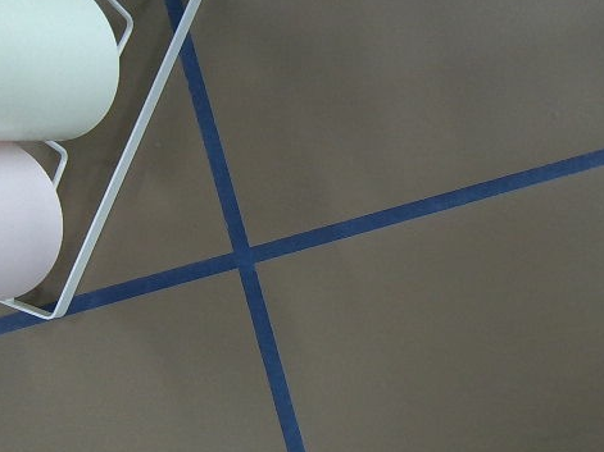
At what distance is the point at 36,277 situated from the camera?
0.273 m

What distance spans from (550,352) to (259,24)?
265mm

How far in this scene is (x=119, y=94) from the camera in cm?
36.7

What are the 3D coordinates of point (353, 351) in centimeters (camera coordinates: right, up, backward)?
(3.0, -7.5, -35.2)

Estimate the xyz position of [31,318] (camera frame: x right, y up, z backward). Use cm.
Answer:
(-15.8, -5.4, -36.0)

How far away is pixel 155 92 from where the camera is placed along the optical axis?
0.365 meters

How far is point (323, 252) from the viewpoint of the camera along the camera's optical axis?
0.356 m

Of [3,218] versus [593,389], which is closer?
[3,218]

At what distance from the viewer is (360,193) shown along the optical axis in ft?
1.174

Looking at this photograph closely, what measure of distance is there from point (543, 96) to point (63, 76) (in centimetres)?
26.7

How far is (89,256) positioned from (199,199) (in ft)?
0.238

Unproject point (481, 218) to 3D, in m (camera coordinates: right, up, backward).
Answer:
(0.108, 0.005, -0.354)

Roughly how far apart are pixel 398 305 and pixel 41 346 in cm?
21.0

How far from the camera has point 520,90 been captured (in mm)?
358

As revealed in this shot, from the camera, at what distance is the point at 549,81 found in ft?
1.175

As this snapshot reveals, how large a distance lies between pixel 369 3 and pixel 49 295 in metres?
0.259

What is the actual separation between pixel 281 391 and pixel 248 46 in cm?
20.8

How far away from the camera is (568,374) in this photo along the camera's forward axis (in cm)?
34.6

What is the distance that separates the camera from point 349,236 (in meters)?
0.356

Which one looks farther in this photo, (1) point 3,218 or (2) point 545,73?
(2) point 545,73
